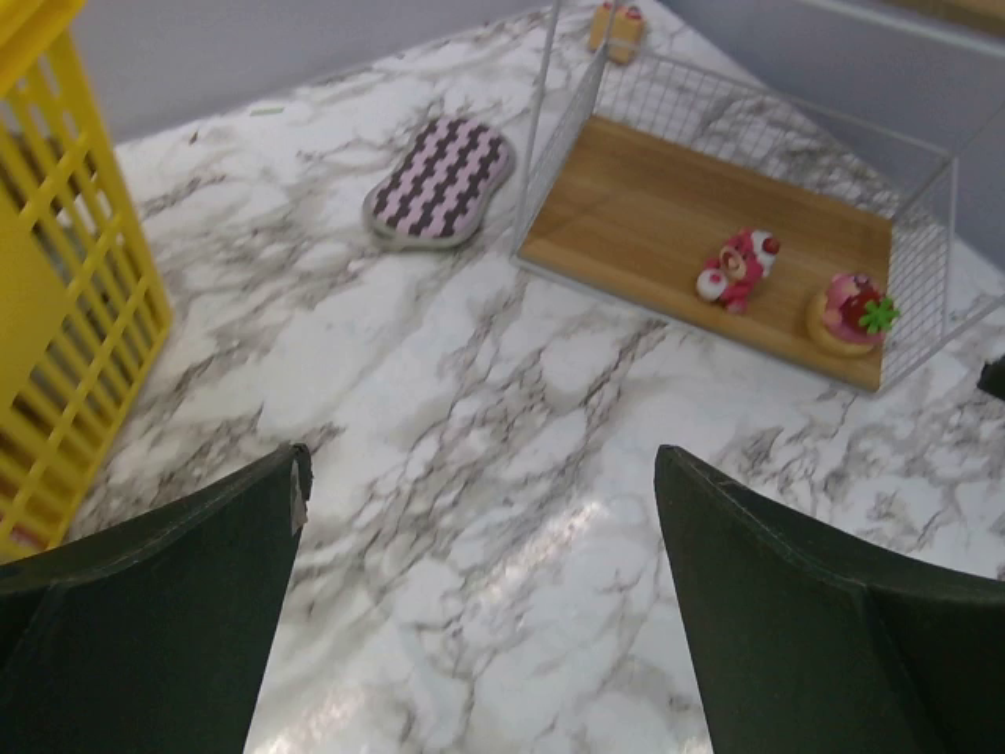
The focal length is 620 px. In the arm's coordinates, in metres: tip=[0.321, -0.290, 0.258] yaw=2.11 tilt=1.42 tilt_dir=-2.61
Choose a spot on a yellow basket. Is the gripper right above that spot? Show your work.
Yellow basket: at (85, 314)
Spot straight below the gripper: (452, 633)
Error right in the image ~ -0.203 m
Error up in the image ~ 0.138 m
Image right, in the arm's axes = (cos(yaw), sin(yaw)) = (cos(2.11), sin(2.11)) = (-0.513, 0.858)
Image up, in the arm's axes = (-sin(yaw), cos(yaw)) = (-0.858, -0.513)
Move = error right * image right + error up * image up = -0.203 * (-0.513, 0.858) + 0.138 * (-0.858, -0.513) = (-0.014, -0.245) m
Target = tip + move = (0.321, -0.290) + (-0.014, -0.245) = (0.307, -0.535) m
Distance to move = sqrt((-0.014)**2 + (-0.245)**2) = 0.245 m
Lined up (within 0.02 m)? 0.245 >= 0.02, so no
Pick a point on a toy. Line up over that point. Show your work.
Toy: at (745, 259)
Spot straight below the gripper: (452, 633)
Error right in the image ~ 0.196 m
Error up in the image ~ 0.243 m
Image right, in the arm's axes = (cos(yaw), sin(yaw)) = (cos(2.11), sin(2.11)) = (-0.513, 0.858)
Image up, in the arm's axes = (-sin(yaw), cos(yaw)) = (-0.858, -0.513)
Move = error right * image right + error up * image up = 0.196 * (-0.513, 0.858) + 0.243 * (-0.858, -0.513) = (-0.309, 0.044) m
Target = tip + move = (0.321, -0.290) + (-0.309, 0.044) = (0.012, -0.246) m
Distance to move = sqrt((-0.309)**2 + 0.044**2) = 0.312 m
Lined up already (within 0.02 m)? 0.312 >= 0.02, so no
